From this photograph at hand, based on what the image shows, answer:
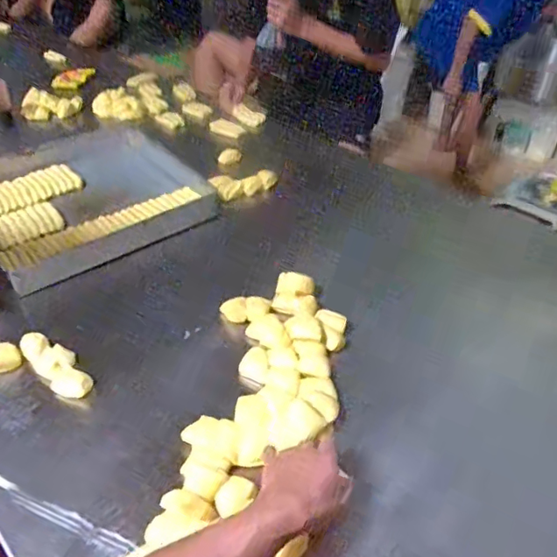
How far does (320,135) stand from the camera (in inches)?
59.53

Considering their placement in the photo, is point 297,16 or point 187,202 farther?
point 297,16

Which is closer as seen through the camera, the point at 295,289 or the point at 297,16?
the point at 295,289

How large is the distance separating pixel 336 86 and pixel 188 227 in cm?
70.1

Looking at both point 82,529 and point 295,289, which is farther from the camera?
point 295,289

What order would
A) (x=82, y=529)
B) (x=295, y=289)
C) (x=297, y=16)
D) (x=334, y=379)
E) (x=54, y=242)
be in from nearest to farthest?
(x=82, y=529) → (x=334, y=379) → (x=295, y=289) → (x=54, y=242) → (x=297, y=16)

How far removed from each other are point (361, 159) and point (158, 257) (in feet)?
2.537

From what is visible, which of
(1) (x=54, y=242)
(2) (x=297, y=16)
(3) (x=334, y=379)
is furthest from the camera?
(2) (x=297, y=16)

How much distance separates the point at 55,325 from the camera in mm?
850

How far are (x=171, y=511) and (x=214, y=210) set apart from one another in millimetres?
628

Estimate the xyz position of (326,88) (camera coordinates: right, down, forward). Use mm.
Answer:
(136, -539, 1481)

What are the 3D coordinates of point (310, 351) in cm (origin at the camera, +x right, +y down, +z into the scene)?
(4.6, 10.6, 76.8)

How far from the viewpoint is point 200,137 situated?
1391 millimetres

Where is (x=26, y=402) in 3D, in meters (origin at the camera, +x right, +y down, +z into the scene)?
(-0.364, 0.179, 0.756)

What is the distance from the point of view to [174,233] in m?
1.035

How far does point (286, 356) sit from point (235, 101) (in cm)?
86.9

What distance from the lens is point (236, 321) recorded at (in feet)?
2.787

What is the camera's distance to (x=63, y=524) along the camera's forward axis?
23.29 inches

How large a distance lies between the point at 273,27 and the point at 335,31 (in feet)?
0.616

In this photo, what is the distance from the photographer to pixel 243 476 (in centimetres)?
63.3

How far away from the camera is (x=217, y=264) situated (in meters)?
1.109

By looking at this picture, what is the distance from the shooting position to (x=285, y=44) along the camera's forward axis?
1.404 m
